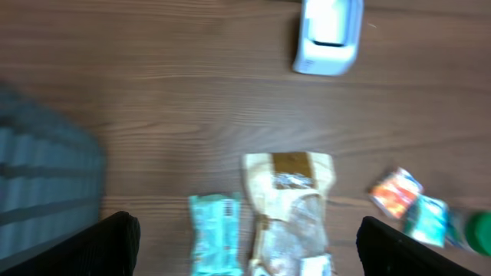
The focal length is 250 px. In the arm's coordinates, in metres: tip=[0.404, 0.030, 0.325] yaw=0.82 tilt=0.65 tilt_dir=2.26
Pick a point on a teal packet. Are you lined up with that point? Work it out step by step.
Teal packet: pixel (215, 208)
Where the gripper would land if it went straight down: (226, 195)
Gap right in the image ≈ -0.016 m
Gap up in the image ≈ -0.019 m
Image right, in the arm's axes = (cos(yaw), sin(yaw)) = (cos(0.82), sin(0.82)) = (0.682, 0.731)
Image up, in the arm's axes = (-sin(yaw), cos(yaw)) = (-0.731, 0.682)
Move = gap right · image right + gap up · image up = -0.016 · (0.682, 0.731) + (-0.019) · (-0.731, 0.682) = (0.003, -0.025) m
Target = tip + move = (0.404, 0.030) + (0.003, -0.025) = (0.407, 0.005) m
Distance to move = √(0.003² + (-0.025)²) = 0.025 m
Lined up (within 0.02 m)? 0.025 ≥ 0.02, so no
